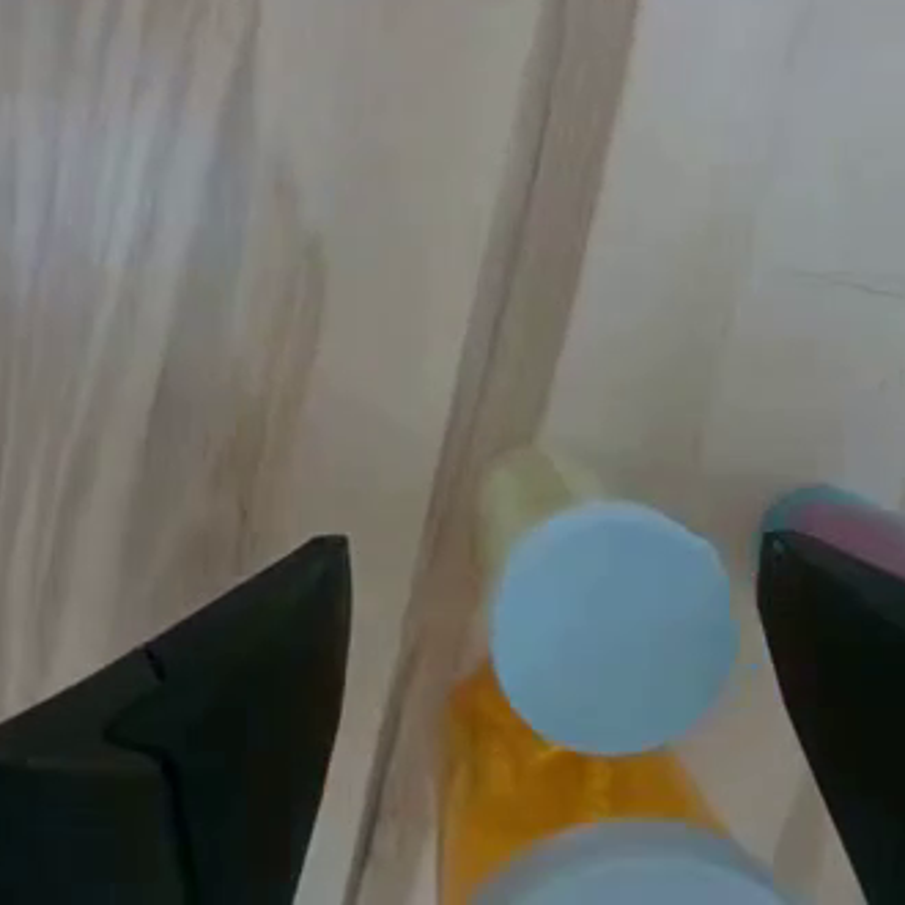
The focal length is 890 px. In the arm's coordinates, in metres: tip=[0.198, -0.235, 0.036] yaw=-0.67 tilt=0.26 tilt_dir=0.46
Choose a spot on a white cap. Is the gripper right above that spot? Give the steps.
White cap: at (615, 634)
Spot straight below the gripper: (557, 575)
Error right in the image ~ 0.003 m
Error up in the image ~ -0.002 m
Image right, in the arm's axes = (cos(yaw), sin(yaw)) = (cos(-0.67), sin(-0.67)) = (0.784, -0.621)
Image up, in the arm's axes = (-sin(yaw), cos(yaw)) = (0.621, 0.784)
Move = error right * image right + error up * image up = 0.003 * (0.784, -0.621) + (-0.002) * (0.621, 0.784) = (0.001, -0.003) m
Goal = tip + move = (0.198, -0.235) + (0.001, -0.003) = (0.199, -0.238) m
Distance to move = sqrt(0.001**2 + (-0.003)**2) = 0.003 m
Lined up (within 0.02 m)? 0.003 < 0.02, so yes
